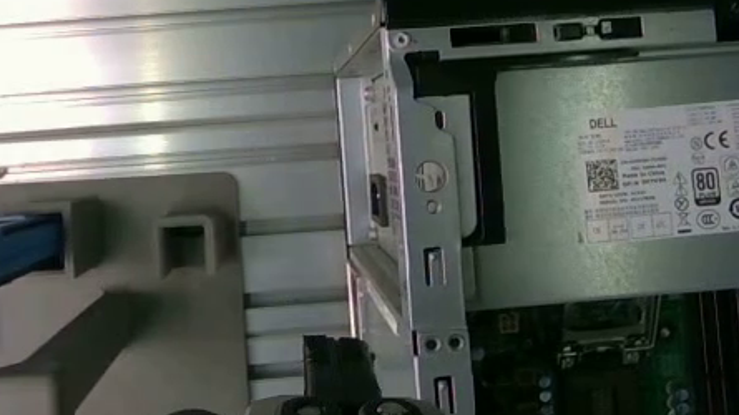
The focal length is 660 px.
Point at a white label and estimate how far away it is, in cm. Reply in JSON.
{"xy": [709, 166], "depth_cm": 21.2}
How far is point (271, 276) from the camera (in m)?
0.364
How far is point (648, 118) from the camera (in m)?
0.212
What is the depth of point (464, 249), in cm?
20.8
